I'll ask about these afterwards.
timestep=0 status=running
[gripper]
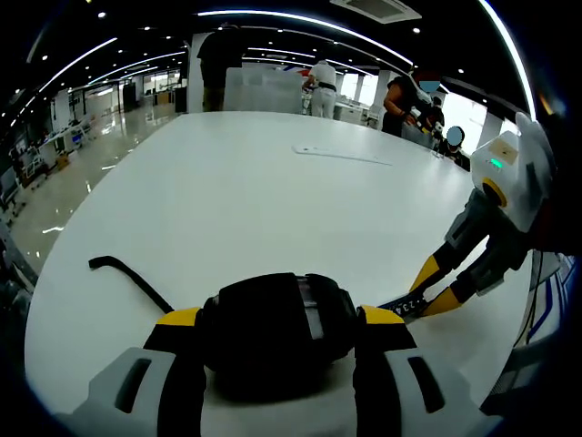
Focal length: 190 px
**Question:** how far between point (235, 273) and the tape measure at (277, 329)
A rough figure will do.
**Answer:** Straight line: 12cm.

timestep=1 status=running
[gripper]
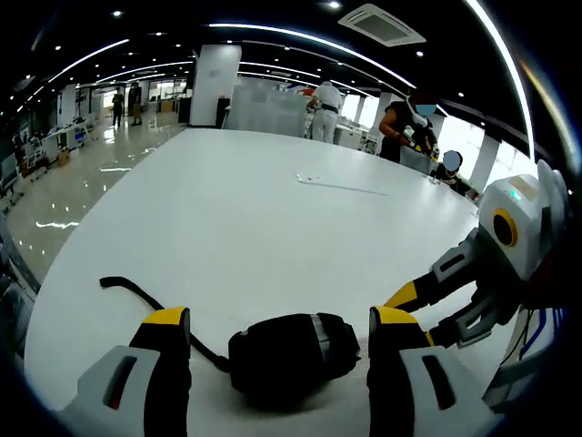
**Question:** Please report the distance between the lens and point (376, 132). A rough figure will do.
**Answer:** Roughly 468cm.

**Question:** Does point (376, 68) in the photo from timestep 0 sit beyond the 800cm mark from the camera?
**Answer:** No.

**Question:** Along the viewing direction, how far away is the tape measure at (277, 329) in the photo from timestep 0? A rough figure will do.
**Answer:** 7cm.

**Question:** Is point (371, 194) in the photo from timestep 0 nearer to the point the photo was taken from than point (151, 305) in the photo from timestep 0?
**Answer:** No.

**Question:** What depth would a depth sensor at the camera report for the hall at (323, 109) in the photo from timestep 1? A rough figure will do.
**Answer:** Roughly 230cm.

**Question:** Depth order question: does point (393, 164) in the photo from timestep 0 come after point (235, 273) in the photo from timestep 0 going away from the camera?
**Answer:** Yes.

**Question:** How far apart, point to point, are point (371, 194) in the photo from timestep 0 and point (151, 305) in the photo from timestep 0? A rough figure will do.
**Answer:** Around 38cm.

